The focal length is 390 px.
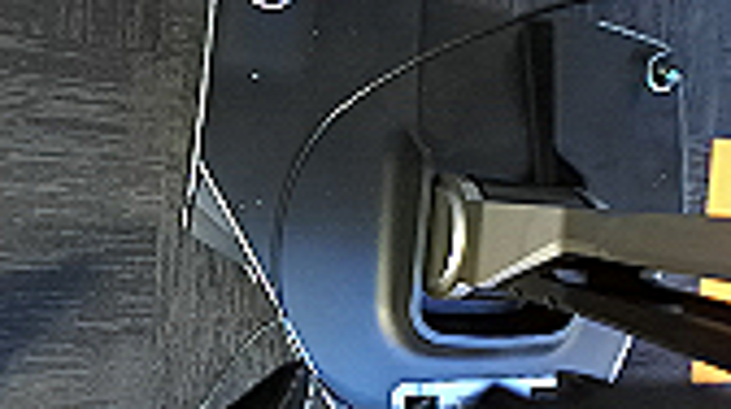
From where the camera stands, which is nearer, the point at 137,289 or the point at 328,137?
the point at 328,137

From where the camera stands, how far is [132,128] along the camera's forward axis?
0.62m

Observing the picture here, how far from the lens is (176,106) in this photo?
637 mm

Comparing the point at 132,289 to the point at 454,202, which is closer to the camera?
the point at 454,202

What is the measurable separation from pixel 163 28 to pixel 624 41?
2.285ft

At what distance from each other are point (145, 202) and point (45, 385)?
323 mm

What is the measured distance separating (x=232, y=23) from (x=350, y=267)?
0.28 m

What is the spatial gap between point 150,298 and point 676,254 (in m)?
0.68

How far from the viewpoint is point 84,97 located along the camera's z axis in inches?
23.65

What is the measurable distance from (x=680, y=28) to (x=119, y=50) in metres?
1.20

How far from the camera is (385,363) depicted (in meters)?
0.41

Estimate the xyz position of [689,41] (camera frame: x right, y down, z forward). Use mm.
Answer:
(796, -421, 936)

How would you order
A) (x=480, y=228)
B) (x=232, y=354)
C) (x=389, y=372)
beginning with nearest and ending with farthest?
(x=480, y=228) → (x=389, y=372) → (x=232, y=354)

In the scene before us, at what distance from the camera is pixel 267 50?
0.40 metres

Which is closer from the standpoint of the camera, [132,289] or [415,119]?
[415,119]

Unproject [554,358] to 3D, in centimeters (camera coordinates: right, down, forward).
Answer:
(23.3, 17.2, 46.6)

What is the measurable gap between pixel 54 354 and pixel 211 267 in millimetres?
267

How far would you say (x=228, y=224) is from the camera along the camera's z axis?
1.275ft

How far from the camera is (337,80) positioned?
420 mm

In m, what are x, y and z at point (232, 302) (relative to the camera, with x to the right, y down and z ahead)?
(-0.220, 0.150, 0.672)

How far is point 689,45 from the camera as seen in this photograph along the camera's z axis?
3.075 ft

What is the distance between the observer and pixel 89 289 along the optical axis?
2.013 feet

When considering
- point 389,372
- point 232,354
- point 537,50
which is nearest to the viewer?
point 389,372
